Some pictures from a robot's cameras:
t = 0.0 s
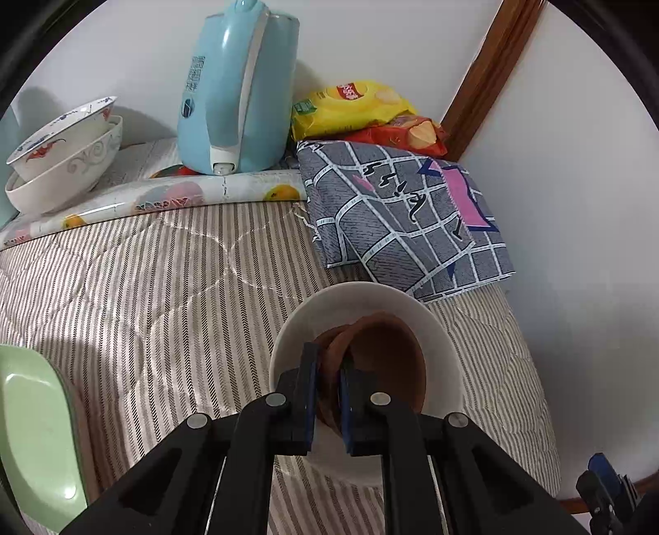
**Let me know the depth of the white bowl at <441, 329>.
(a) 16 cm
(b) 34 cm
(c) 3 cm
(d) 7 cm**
a

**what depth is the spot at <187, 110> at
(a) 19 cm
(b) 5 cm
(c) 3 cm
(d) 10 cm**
a

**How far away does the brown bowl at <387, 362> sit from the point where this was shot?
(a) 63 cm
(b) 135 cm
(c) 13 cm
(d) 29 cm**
c

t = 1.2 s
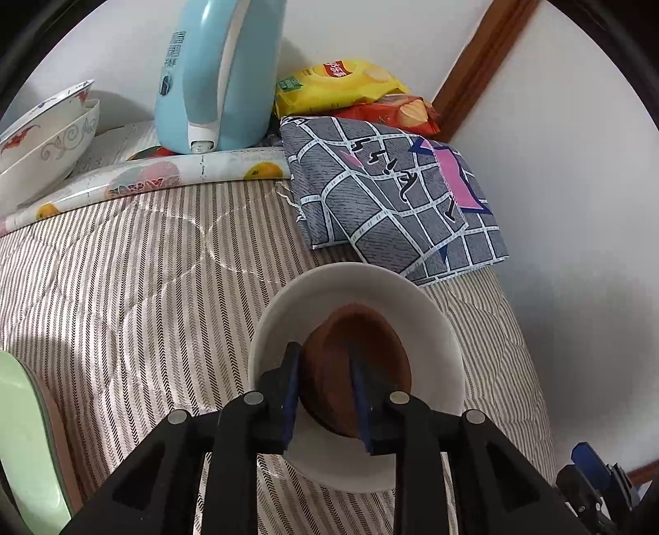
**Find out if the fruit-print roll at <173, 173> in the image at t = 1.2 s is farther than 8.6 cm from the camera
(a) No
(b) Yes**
b

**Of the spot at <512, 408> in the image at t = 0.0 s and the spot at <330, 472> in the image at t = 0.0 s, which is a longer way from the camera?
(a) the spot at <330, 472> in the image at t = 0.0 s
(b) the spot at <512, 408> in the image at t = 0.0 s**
b

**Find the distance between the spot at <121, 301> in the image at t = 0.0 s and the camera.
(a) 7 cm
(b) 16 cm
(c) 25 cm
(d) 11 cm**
b

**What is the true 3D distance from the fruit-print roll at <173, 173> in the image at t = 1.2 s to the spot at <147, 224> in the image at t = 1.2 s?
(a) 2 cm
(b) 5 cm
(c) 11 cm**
b

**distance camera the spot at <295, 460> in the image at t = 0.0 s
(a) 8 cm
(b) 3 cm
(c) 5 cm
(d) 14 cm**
d

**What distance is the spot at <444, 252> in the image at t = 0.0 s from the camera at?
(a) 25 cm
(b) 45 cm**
a

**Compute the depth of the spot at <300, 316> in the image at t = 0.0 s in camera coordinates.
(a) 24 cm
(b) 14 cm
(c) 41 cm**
b

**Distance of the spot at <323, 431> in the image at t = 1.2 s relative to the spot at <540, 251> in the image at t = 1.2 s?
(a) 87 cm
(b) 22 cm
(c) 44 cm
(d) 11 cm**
c

